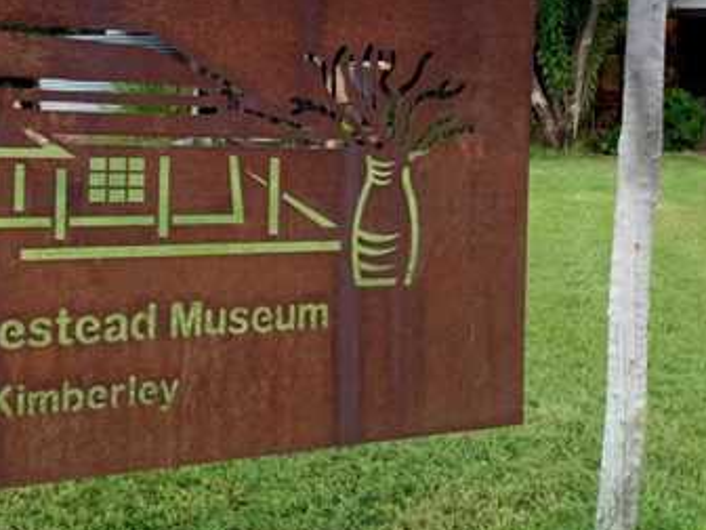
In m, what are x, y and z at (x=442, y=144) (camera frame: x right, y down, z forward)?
(0.22, -0.29, 2.76)

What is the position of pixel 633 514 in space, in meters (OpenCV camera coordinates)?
(0.73, 0.64, 3.07)

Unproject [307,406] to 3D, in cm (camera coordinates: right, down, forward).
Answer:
(-10, 32, 266)

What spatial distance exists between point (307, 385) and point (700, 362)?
2972mm

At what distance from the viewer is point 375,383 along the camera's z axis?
2.73 metres

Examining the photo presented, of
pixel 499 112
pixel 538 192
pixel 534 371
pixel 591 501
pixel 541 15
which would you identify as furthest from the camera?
pixel 541 15

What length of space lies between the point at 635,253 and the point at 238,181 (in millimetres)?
1081

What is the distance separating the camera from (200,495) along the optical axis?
364 centimetres

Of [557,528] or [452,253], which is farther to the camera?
[557,528]

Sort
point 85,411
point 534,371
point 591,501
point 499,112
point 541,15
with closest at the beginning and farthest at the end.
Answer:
point 85,411 < point 499,112 < point 591,501 < point 534,371 < point 541,15

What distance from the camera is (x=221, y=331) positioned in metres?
2.53

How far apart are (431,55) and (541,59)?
13.7 meters

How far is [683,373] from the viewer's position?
497 cm

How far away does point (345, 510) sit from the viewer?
348 cm

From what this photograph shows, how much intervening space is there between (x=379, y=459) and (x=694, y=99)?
14.1 meters

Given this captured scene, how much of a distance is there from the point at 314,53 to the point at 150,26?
1.28 ft

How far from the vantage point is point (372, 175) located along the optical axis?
266 cm

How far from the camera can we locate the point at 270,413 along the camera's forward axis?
261 cm

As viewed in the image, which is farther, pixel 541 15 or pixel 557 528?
pixel 541 15

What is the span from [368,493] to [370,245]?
3.93ft

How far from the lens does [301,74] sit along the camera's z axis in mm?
2531

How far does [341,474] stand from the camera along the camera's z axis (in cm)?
378

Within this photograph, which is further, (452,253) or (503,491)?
(503,491)
